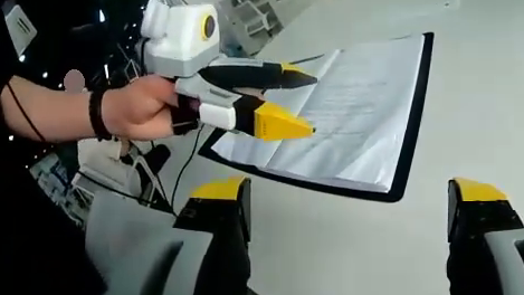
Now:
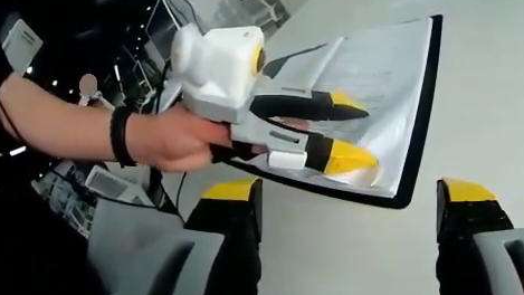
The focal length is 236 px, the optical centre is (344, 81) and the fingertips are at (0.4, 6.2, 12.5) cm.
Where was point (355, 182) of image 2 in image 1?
[351, 179]
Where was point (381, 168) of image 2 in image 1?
[375, 167]
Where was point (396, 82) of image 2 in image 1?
[391, 91]
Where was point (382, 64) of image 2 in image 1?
[378, 75]
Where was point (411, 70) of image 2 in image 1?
[404, 81]
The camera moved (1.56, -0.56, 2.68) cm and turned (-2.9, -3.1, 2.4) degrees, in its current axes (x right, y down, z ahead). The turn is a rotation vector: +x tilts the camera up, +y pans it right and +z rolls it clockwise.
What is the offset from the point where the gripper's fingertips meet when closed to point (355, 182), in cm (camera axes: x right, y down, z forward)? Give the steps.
In image 1: (351, 179)
Lens distortion: small
Corrected for the turn = (351, 179) rotated by (2.9, 3.1, -2.4) degrees = (367, 165)
Parallax in y = 165 - 182 = -17 px
Pixels from centre = 165 - 81 = 84 px
Depth = (focal length * move down - pixels from centre * move ahead) / parallax = (236 * (-0.56) - 84 * 2.68) / (-17) = (-132.16 - 225.12) / (-17) = -357.28 / (-17) = 21.0 cm
Right of the camera ≈ 1.1 cm
Down from the camera ≈ 9.7 cm
Offset = (right, down, depth) - fingertips = (1.1, 9.7, 21.0) - (0.4, 6.2, 12.5) = (0.7, 3.5, 8.5) cm
Would closing now pinch that exact spot? no
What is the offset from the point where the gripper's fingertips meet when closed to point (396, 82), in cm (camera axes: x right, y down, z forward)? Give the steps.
In image 1: (391, 91)
Lens distortion: small
Corrected for the turn = (391, 91) rotated by (2.9, 3.1, -2.4) degrees = (405, 77)
Parallax in x = 405 - 396 = 9 px, too small to triangulate
Depth by eye ≈ 29.4 cm
Right of the camera = (x - centre x) * depth / focal length = (396 - 344) * 29.4 / 236 = 6.5 cm
Down from the camera = (y - centre y) * depth / focal length = (82 - 81) * 29.4 / 236 = 0.1 cm
Offset = (right, down, depth) - fingertips = (6.5, 0.1, 29.4) - (0.4, 6.2, 12.5) = (6.1, -6.1, 16.9) cm
Would closing now pinch that exact spot? no
